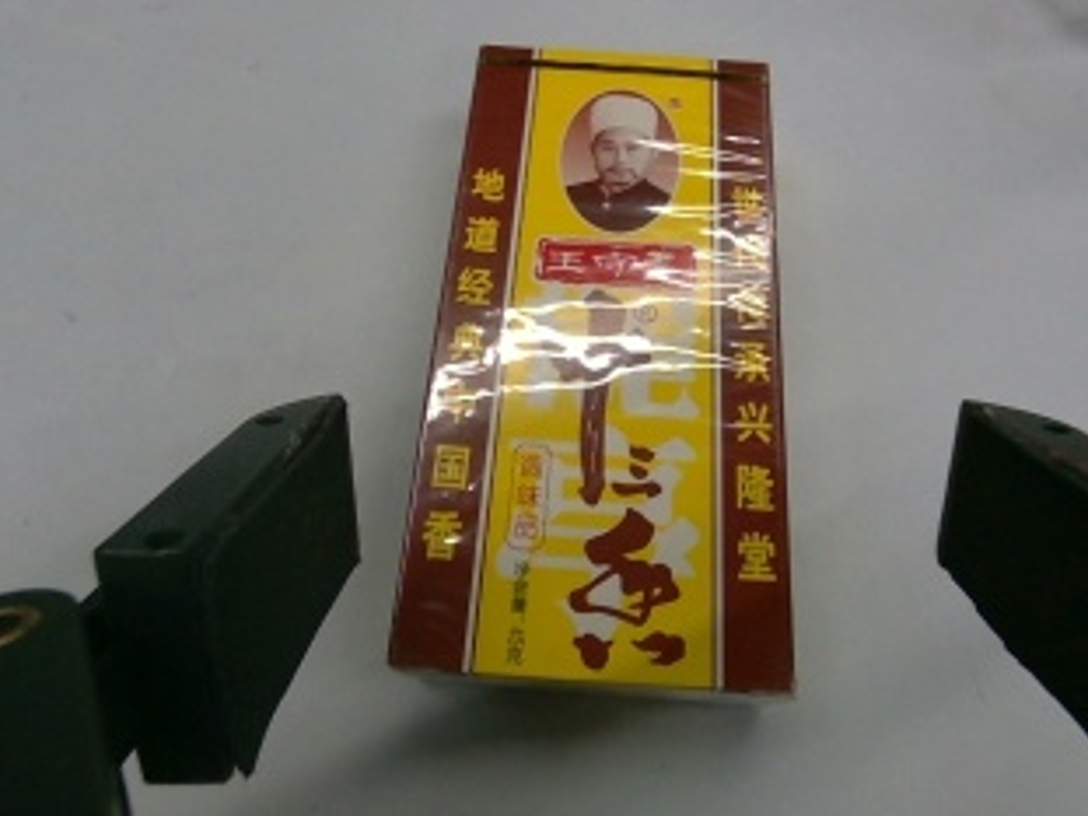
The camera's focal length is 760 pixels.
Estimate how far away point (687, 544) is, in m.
0.12
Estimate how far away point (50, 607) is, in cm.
6.2
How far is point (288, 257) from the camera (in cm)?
16.2
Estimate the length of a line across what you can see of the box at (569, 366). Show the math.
Physical size ~ 5.8 cm
Opposite edges: (435, 355), (777, 383)
Size in pixels = sqrt((777 - 435)**2 + (383 - 355)**2) = 343 px
